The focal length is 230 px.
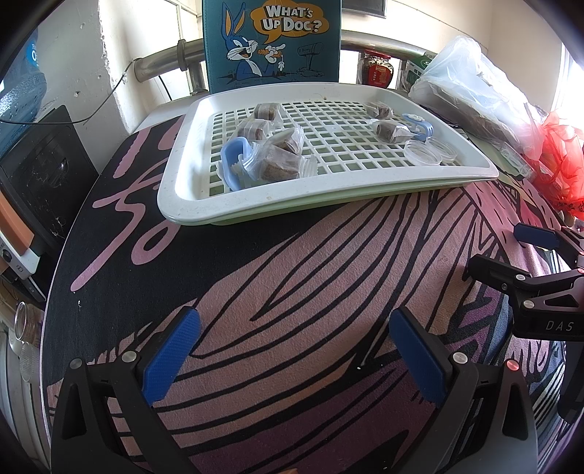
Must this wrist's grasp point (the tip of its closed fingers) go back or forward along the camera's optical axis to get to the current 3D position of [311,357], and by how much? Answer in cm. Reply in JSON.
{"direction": "back", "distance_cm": 3.0}

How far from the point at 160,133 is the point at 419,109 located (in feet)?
1.230

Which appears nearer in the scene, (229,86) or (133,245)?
(133,245)

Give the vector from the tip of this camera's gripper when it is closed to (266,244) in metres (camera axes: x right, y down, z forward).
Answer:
(-0.016, -0.035, 0.011)

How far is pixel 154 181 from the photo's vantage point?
18.5cm

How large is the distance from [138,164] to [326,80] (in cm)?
37.4

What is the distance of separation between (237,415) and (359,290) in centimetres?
9.4

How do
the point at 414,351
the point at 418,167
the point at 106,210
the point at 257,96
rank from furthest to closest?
the point at 257,96, the point at 106,210, the point at 418,167, the point at 414,351

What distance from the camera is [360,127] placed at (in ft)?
0.747

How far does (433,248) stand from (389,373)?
0.094m

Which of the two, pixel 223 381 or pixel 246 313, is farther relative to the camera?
pixel 246 313

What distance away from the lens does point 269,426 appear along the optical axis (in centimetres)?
7.9

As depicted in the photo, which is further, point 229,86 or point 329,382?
point 229,86

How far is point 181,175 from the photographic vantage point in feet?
0.441

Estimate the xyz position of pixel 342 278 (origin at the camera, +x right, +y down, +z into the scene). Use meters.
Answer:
(0.029, 0.019, 0.128)

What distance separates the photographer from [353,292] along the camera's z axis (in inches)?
4.80

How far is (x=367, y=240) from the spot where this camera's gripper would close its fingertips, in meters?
0.064

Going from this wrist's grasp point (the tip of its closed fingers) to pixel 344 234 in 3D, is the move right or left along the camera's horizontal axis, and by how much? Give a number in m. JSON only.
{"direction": "right", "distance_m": 0.034}

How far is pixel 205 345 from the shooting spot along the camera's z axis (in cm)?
10.3

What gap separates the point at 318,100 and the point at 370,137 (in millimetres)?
130

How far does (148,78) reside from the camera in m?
0.322

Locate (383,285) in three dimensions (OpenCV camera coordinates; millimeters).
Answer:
(54, 24, 124)

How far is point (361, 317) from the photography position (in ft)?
0.370

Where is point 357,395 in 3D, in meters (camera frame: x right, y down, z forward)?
(0.031, 0.073, 0.088)

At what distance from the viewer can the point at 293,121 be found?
0.232m

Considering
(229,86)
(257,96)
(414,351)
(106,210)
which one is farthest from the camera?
(229,86)

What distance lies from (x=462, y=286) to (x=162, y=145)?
0.343 meters
